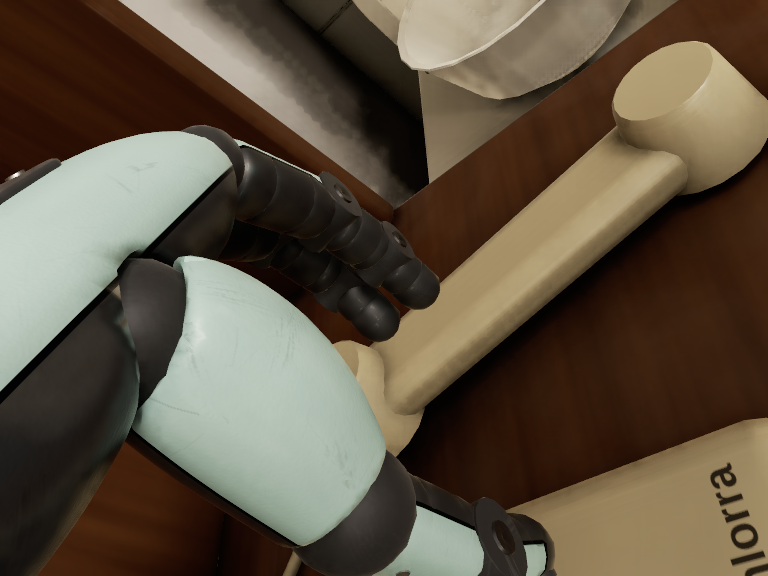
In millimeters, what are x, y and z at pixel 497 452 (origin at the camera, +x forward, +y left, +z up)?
(275, -46, -66)

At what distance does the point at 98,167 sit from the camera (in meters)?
0.088

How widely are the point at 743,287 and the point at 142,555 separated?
30.4 centimetres

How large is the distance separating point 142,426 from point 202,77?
0.964 feet

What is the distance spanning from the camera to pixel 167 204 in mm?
89

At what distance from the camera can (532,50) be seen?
0.407 meters

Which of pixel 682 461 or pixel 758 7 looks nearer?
pixel 682 461

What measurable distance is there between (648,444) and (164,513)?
0.851 ft

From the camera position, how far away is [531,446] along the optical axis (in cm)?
26.5

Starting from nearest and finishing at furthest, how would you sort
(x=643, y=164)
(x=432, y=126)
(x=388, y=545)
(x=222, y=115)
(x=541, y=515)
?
(x=388, y=545)
(x=541, y=515)
(x=643, y=164)
(x=222, y=115)
(x=432, y=126)

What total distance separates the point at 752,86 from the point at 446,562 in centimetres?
22.9

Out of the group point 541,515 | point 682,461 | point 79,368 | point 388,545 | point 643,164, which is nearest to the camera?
point 79,368

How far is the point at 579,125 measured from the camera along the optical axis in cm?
33.2

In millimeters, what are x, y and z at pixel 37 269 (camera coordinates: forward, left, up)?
(67, 34, 2)

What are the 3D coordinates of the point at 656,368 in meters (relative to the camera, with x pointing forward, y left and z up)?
(0.242, -0.096, -0.028)

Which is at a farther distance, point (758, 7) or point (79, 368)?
point (758, 7)

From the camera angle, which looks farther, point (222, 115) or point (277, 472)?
point (222, 115)

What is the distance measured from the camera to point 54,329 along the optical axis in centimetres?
6.4

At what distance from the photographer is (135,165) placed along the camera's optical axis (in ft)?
0.300

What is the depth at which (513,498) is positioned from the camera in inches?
10.22

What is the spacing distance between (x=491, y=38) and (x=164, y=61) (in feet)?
0.930

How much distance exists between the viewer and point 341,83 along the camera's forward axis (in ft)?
2.713

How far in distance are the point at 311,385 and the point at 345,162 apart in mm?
674
